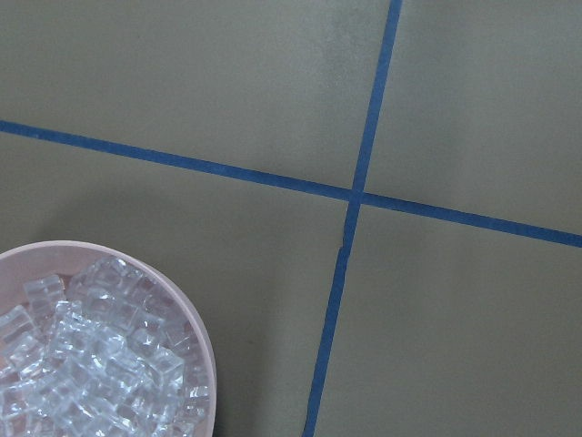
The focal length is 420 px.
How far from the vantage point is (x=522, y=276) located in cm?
35.1

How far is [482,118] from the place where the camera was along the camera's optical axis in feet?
1.179

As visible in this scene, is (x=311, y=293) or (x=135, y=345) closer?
(x=135, y=345)

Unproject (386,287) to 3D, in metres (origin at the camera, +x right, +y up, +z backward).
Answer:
(0.080, -0.059, -0.356)

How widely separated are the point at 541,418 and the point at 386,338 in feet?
0.463

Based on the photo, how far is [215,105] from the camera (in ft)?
1.219

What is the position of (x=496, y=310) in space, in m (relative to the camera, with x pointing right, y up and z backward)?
(0.170, -0.078, -0.351)

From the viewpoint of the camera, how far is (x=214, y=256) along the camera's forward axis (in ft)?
1.195

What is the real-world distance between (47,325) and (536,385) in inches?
15.49

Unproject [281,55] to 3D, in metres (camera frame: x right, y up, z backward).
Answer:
(-0.009, 0.142, -0.371)

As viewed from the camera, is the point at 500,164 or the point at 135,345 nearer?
the point at 135,345

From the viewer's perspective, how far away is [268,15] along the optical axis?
37.4 cm

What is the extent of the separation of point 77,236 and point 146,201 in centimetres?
6.9

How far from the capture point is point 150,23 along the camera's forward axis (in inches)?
14.91

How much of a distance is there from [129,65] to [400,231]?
0.924 ft

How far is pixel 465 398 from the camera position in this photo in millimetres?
348

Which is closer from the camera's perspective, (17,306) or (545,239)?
(17,306)

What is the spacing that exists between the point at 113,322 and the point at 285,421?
16.3 centimetres

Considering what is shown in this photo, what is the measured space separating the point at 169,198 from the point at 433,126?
0.237 m

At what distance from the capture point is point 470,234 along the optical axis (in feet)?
1.164

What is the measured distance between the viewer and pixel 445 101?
1.187ft
